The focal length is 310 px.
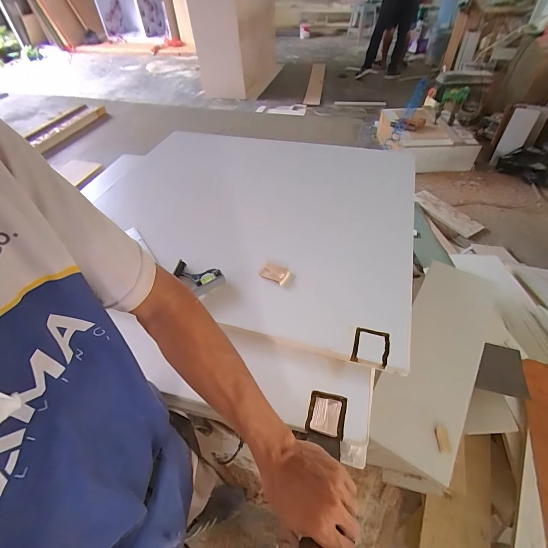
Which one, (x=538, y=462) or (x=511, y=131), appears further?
(x=511, y=131)

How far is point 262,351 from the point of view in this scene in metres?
0.497

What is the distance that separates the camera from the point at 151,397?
380mm

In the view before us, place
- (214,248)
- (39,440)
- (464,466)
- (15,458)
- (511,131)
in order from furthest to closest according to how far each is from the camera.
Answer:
(511,131), (214,248), (464,466), (39,440), (15,458)

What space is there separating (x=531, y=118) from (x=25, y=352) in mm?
2510

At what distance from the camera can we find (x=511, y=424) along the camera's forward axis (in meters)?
0.689

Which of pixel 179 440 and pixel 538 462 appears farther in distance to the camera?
pixel 538 462

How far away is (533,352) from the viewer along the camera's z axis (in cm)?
104.9

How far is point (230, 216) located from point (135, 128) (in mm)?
854

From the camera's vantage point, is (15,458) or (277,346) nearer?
(15,458)

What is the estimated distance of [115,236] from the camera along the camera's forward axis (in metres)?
0.314

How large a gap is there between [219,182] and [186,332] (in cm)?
72.7

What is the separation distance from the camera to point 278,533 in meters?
1.031

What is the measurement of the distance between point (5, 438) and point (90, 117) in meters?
1.641

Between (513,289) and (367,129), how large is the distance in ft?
5.285

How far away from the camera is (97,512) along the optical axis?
28.9cm

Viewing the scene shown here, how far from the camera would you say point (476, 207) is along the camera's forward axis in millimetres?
1989

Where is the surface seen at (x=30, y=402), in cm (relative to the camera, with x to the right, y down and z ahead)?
(-18.6, 9.8, 23.7)

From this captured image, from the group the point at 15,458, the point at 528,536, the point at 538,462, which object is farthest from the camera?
the point at 538,462

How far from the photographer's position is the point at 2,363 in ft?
0.686

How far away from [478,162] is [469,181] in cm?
17.6

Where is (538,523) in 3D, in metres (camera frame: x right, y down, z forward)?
(0.544, 0.513, 0.637)

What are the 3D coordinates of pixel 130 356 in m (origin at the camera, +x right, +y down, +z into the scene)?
(-0.158, 0.091, 0.341)
